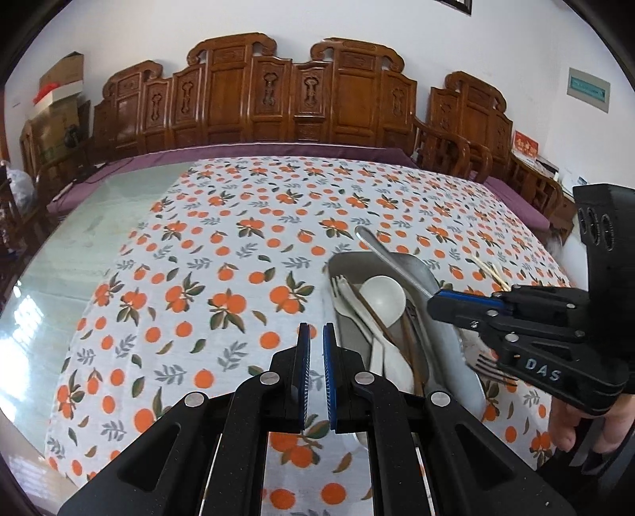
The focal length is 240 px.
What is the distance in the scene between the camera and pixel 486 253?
1.308 ft

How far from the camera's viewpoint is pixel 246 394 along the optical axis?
0.228 ft

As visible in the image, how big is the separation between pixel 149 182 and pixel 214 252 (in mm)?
423

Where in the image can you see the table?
(99,242)

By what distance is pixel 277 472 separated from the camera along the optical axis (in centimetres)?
15.0

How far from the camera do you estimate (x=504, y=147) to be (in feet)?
3.79

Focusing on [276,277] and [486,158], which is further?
[486,158]

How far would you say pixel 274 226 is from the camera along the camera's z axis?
0.39 m

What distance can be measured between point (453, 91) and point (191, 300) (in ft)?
5.49

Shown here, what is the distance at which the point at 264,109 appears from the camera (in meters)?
1.08

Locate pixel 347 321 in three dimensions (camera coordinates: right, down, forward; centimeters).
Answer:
(3.4, 5.8, 26.9)

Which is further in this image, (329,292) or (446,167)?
(446,167)

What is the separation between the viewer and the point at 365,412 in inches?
2.69

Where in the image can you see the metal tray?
(421, 274)

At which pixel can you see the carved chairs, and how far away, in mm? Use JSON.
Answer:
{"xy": [278, 95], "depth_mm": 1051}

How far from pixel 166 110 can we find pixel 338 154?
3.495ft

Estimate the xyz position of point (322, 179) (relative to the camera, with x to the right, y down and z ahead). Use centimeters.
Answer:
(1.3, -21.4, 55.0)

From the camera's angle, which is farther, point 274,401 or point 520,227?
point 520,227

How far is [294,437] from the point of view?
0.578 ft

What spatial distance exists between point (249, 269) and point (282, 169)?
1.202 feet
